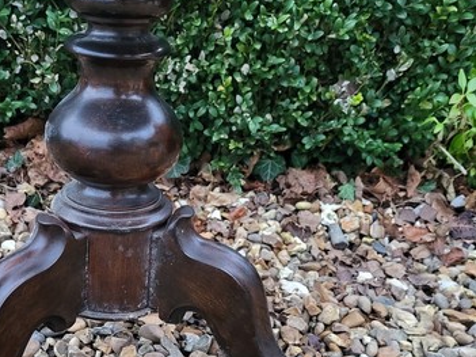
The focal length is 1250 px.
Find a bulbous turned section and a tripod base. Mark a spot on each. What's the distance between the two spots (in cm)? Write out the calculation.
Bulbous turned section: at (114, 128), depth ≈ 102.0 cm
Tripod base: at (103, 291), depth ≈ 107.9 cm
Gap across the image ≈ 13.3 cm
Depth gap = 107.9 - 102.0 = 5.9 cm
Straight-line distance = sqrt(gap across the image^2 + depth gap^2) = sqrt(13.3^2 + 5.9^2) = 14.5 cm
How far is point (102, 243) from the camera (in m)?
1.054
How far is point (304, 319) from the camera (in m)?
1.318
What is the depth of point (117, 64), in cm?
101.6
